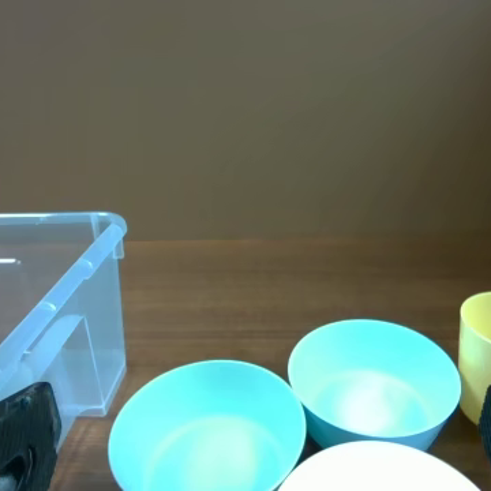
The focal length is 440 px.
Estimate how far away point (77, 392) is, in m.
0.317
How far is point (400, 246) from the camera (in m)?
0.611
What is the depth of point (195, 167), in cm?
59.3
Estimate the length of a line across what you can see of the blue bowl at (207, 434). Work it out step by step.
Physical size ≈ 11.8 cm
Opposite edges: (113, 425), (304, 425)
Size in the image = 304 - 113 = 191 px
